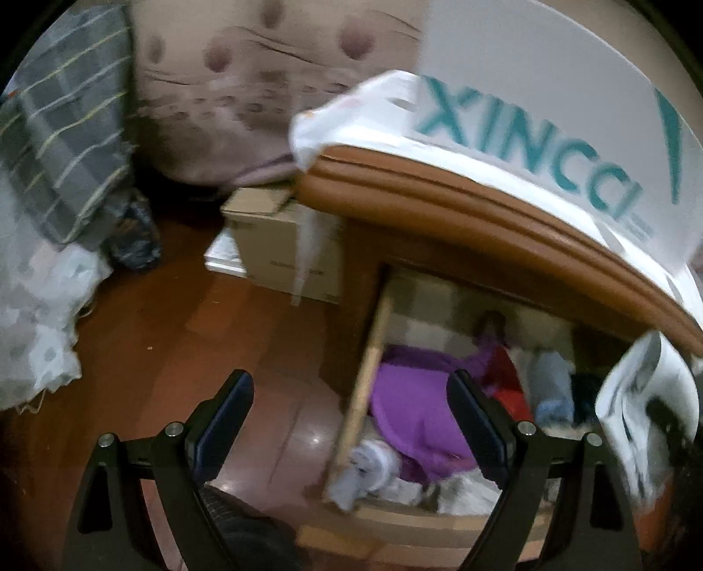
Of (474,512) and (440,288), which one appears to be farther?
(440,288)

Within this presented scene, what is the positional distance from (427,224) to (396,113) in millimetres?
113

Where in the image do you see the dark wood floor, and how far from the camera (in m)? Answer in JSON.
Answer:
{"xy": [185, 325], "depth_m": 0.583}

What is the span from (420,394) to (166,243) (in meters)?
0.89

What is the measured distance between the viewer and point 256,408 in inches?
19.39

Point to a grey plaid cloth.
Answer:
(61, 145)

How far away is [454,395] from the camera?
9.8cm

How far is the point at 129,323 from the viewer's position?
567 millimetres

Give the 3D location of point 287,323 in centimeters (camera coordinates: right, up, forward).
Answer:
(-14.6, -5.6, 60.9)

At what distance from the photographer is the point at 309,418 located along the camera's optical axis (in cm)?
49.0

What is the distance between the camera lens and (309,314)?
626mm

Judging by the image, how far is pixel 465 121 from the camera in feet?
0.39

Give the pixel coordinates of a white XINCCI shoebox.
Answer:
[549, 101]

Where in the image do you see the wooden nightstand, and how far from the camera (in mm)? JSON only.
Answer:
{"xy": [461, 206], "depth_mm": 116}

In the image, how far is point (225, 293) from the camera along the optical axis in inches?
25.30

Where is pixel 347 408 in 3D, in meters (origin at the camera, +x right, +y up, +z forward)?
(-0.007, -0.219, 0.507)

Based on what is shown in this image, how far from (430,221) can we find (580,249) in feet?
0.30

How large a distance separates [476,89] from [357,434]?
246mm

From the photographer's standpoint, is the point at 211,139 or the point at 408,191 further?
the point at 211,139

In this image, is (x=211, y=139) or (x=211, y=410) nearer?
(x=211, y=410)

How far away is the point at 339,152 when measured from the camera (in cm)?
12.4

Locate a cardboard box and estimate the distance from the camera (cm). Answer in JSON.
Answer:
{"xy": [281, 246], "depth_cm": 51.1}
